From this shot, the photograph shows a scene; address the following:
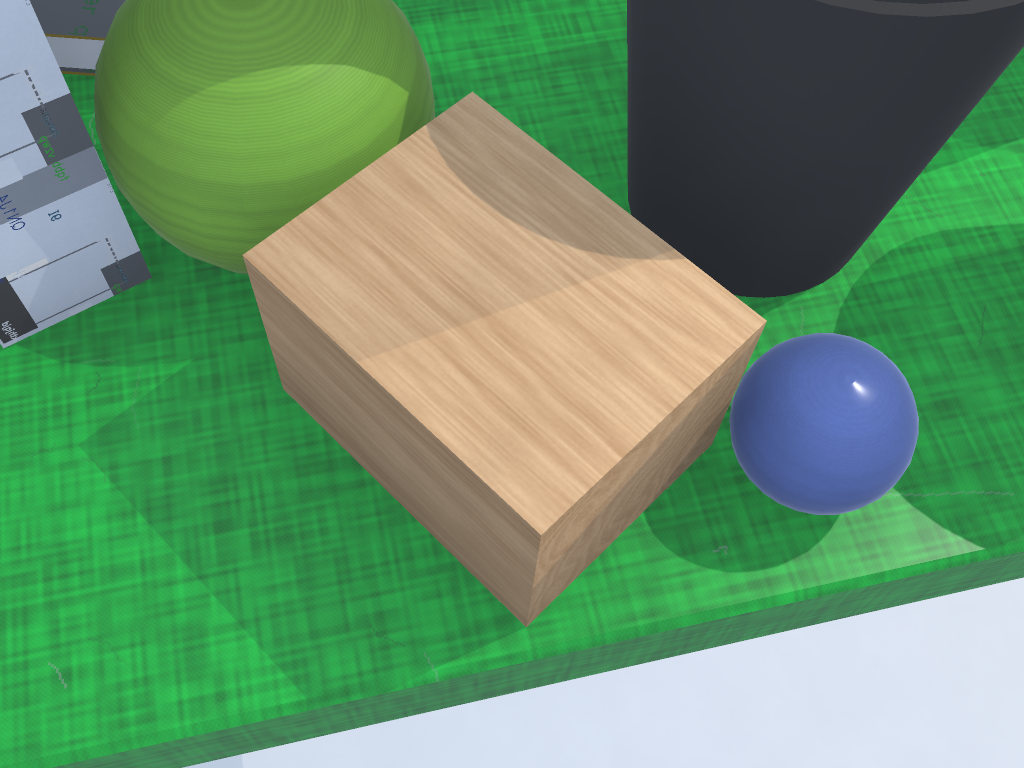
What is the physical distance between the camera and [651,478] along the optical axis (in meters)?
0.230

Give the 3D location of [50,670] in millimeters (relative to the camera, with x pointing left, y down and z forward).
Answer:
(96, 60, 228)

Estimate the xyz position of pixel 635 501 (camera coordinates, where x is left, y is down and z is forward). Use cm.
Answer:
(-2.6, 2.5, 23.4)

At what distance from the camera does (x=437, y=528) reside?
238 millimetres

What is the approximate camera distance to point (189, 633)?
0.233 metres

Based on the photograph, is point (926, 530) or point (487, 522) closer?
point (487, 522)

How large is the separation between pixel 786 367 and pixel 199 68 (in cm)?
13.5

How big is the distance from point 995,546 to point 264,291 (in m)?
0.172

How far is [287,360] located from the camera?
0.242 meters

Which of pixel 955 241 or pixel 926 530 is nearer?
pixel 926 530

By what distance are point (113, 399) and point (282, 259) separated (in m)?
0.073

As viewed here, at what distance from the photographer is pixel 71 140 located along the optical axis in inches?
8.98

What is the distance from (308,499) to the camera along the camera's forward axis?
0.249 meters

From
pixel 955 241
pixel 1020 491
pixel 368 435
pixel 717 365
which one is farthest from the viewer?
pixel 955 241

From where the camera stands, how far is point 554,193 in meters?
0.225

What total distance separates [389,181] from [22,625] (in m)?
0.122

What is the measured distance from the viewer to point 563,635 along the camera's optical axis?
23.6 centimetres

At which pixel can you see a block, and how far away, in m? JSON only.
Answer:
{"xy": [500, 347], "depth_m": 0.206}
